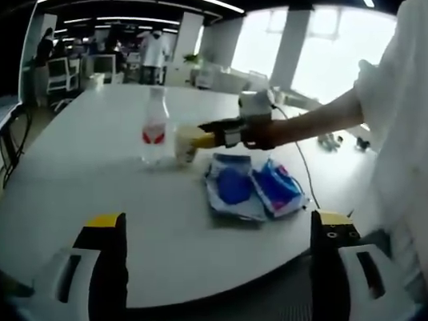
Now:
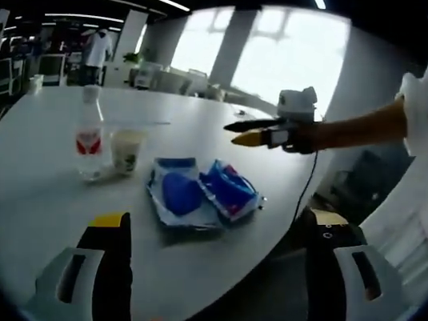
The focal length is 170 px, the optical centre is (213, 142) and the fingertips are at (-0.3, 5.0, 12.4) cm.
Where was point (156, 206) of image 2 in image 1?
[209, 194]
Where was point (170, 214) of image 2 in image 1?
[221, 203]
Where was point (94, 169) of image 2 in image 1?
[157, 158]
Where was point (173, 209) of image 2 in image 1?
[224, 198]
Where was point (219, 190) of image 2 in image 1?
[268, 187]
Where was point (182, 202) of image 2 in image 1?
[233, 194]
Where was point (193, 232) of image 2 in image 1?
[239, 220]
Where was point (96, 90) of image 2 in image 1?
[162, 89]
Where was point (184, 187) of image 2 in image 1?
[237, 181]
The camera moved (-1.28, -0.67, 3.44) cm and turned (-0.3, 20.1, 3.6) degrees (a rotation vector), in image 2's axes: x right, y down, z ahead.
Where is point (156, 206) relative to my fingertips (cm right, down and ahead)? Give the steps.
Match in image 1: (209, 194)
Lens distortion: small
Corrected for the turn = (209, 194) rotated by (0.3, -20.1, -3.6) degrees = (150, 199)
Disparity in y = 199 - 206 = -7 px, too small to triangulate
Depth ≈ 26.4 cm
Right of the camera ≈ -9.8 cm
Down from the camera ≈ 10.8 cm
Offset = (right, down, depth) - fingertips = (-9.8, 10.8, 26.4) - (-0.3, 5.0, 12.4) = (-9.5, 5.8, 14.0) cm
Between the fingers? no
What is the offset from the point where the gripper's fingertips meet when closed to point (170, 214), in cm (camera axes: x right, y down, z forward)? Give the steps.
Match in image 1: (221, 203)
Lens distortion: small
Corrected for the turn = (221, 203) rotated by (0.3, -20.1, -3.6) degrees = (164, 206)
Disparity in y = 206 - 214 = -8 px, too small to triangulate
Depth ≈ 26.3 cm
Right of the camera ≈ -7.3 cm
Down from the camera ≈ 12.2 cm
Offset = (right, down, depth) - fingertips = (-7.3, 12.2, 26.3) - (-0.3, 5.0, 12.4) = (-7.0, 7.2, 13.9) cm
Between the fingers? no
